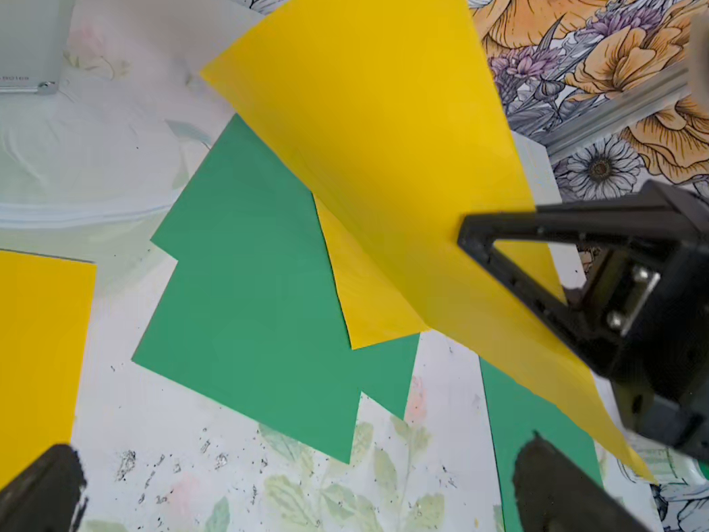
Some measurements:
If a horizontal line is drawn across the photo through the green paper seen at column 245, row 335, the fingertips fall below it.
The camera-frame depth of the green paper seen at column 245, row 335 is 392 mm.
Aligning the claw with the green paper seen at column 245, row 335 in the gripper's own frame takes 52 mm to the left and 176 mm down.
